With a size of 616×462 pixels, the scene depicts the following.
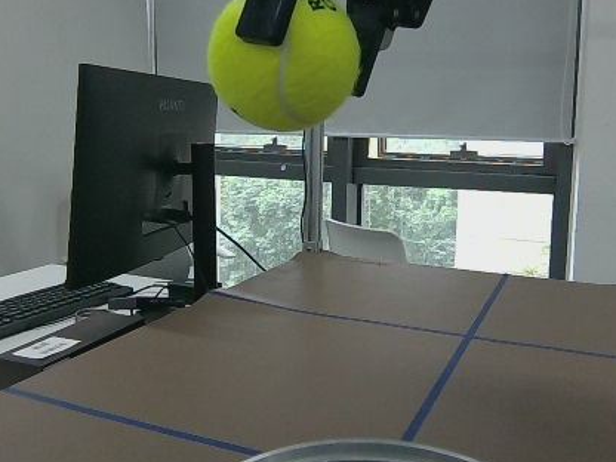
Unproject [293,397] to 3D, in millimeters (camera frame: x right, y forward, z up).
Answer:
(-14, 707, -168)

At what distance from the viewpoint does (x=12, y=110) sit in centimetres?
223.0

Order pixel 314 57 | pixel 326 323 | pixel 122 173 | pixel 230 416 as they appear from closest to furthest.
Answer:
pixel 314 57
pixel 230 416
pixel 326 323
pixel 122 173

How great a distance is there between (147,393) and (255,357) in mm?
146

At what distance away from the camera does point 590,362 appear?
0.83 m

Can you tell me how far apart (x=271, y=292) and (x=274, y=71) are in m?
0.81

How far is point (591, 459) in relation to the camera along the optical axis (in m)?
0.60

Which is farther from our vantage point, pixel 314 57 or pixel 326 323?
pixel 326 323

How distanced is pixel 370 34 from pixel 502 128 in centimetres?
221.5

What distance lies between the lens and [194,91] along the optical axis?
1.27 metres

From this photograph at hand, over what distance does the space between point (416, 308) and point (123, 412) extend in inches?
19.78

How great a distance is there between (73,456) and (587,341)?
64.9 centimetres

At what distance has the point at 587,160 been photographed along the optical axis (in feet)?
7.54

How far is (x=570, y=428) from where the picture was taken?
655 mm

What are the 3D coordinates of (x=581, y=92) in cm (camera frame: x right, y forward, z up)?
(91.0, 227.2, 46.2)

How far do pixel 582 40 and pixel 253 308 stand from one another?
1.75 meters

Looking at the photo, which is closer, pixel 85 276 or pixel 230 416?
pixel 230 416

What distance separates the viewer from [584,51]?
7.362ft

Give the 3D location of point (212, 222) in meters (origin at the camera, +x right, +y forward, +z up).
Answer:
(-0.166, 1.197, 0.014)

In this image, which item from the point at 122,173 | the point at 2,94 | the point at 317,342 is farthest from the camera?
the point at 2,94

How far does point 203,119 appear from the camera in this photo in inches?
52.00

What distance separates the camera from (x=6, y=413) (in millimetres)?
653

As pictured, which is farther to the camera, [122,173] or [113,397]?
[122,173]
